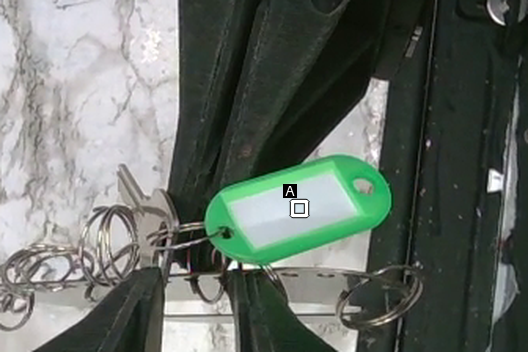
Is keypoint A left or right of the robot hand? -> Right.
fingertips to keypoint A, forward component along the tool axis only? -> Approximately 0.4 inches.
